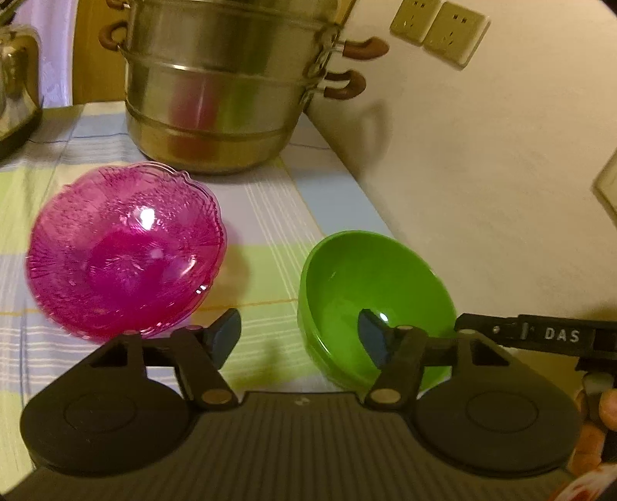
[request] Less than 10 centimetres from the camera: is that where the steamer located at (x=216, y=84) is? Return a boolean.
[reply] False
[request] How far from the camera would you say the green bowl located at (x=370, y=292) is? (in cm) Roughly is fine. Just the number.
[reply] 27
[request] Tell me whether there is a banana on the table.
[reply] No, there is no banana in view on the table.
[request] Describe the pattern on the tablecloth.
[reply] It has a plaid pattern of pale blue, white and yellow-green blocks with thin lines.
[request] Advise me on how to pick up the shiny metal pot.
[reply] Hold it level by the brown handles on both sides, and check that it isn't hot first.
